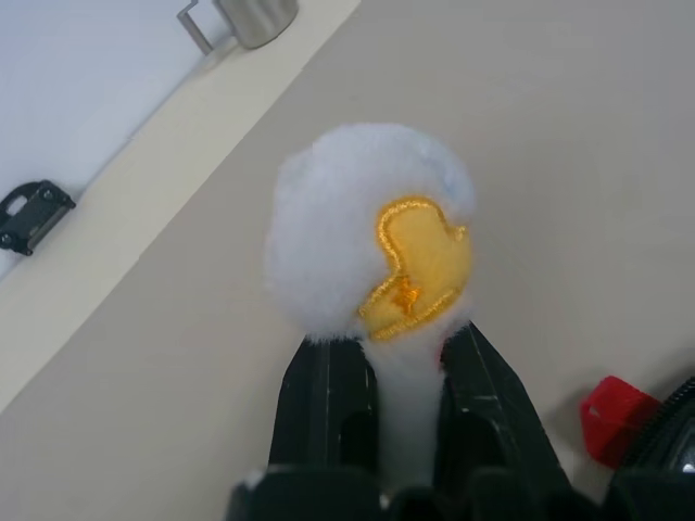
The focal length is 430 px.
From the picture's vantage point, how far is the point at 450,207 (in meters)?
0.073

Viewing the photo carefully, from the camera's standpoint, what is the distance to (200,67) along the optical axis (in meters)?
0.535

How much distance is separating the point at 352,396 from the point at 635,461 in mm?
107

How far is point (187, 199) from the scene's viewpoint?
358 millimetres

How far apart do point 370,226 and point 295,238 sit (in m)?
0.012

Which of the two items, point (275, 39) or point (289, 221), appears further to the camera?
point (275, 39)

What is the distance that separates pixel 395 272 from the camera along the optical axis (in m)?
0.067

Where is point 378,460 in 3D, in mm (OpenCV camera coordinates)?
(5, 31, 67)

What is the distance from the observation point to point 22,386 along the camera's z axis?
1.052 feet

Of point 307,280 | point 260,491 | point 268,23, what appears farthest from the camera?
point 268,23

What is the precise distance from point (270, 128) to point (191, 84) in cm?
23.8

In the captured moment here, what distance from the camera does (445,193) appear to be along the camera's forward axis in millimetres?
74

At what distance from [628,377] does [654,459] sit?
0.092 ft

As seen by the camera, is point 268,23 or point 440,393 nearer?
point 440,393

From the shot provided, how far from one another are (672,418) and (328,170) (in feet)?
0.400

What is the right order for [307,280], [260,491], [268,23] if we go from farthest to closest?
1. [268,23]
2. [307,280]
3. [260,491]

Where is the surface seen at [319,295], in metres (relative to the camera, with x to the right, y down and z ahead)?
(-0.004, 0.005, 0.069)

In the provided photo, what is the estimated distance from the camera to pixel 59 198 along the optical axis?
1.584 feet

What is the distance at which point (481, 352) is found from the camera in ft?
0.227

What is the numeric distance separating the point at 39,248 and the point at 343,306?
54.1 centimetres

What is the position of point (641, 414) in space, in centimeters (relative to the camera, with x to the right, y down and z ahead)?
(8.6, 4.5, 12.6)

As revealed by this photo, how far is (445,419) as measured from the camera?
0.064 m

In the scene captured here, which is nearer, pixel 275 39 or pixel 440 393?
pixel 440 393
